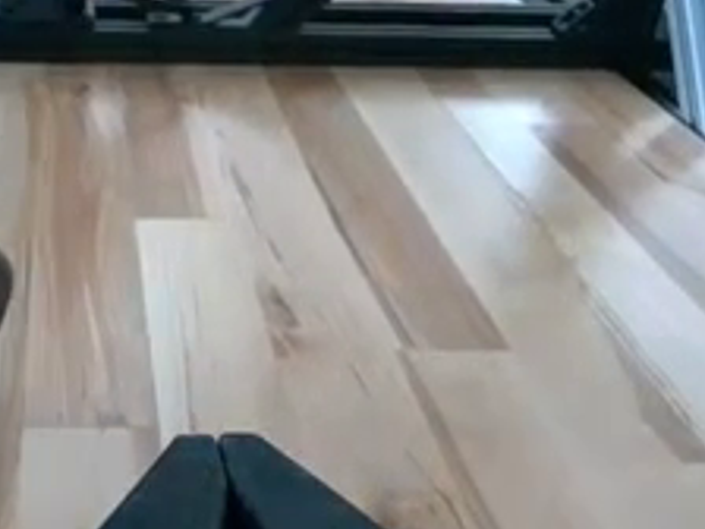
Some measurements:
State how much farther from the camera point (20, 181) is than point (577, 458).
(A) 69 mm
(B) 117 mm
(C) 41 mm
B
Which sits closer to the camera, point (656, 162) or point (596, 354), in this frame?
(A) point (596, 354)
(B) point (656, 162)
A
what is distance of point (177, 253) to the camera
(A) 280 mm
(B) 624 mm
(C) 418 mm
C
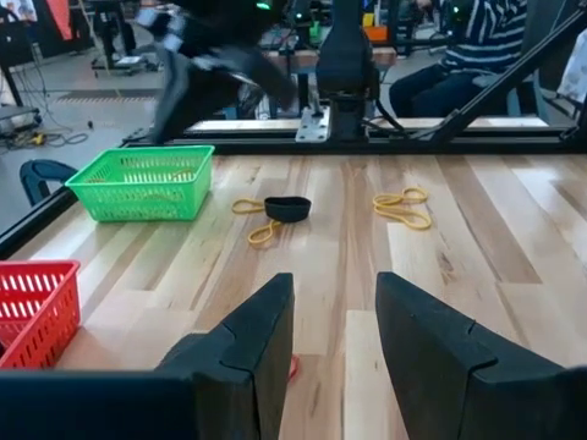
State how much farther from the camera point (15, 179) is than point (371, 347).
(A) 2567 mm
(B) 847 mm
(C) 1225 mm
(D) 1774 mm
A
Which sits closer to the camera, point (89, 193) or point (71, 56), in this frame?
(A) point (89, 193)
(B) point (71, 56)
A
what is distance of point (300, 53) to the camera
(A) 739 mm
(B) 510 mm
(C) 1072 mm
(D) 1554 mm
D
